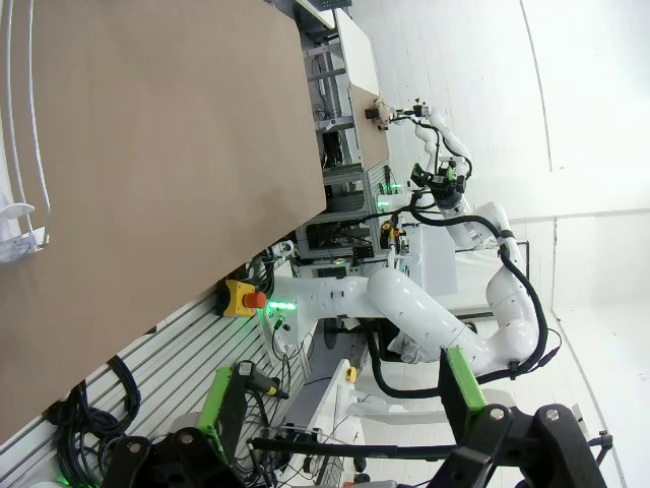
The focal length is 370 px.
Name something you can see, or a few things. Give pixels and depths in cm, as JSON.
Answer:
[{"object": "dispenser", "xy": [12, 245], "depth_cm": 24.4}, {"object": "tabletop", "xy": [163, 151], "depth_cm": 47.3}]

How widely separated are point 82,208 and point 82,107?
11.9 centimetres

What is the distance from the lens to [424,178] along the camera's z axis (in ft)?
3.227

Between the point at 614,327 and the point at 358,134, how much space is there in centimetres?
356.0

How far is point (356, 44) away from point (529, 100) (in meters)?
2.211

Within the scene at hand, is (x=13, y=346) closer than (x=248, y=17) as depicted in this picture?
Yes

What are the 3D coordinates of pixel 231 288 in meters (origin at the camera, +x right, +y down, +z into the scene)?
(-0.208, 0.083, 0.789)

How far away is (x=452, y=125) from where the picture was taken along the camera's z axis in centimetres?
380.3

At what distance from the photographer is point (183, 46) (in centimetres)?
50.6

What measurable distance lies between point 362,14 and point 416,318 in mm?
4173

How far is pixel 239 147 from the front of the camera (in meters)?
0.671

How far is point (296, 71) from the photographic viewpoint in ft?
3.117

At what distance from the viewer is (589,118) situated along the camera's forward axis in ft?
10.657

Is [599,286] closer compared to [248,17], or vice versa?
[248,17]

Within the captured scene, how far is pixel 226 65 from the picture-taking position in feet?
2.067

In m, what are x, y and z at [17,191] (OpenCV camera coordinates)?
(-0.298, -0.057, 0.264)

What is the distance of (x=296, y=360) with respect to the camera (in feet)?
3.735
